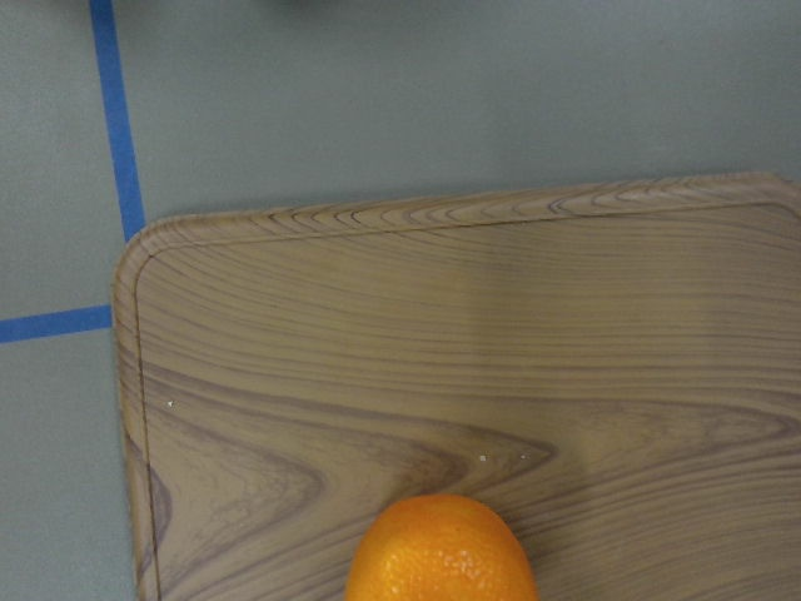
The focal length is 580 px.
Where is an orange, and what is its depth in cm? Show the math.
Location: (434, 547)
Edge pixels: (358, 547), (521, 547)
Size in the image = 521 - 358 = 163 px
True size ≈ 6.0 cm
Depth = focal length × true size / size in the image = 580 × 6.0 / 163 = 21.3 cm
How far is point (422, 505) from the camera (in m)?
0.219
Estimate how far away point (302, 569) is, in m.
0.247
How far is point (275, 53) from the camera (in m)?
0.253
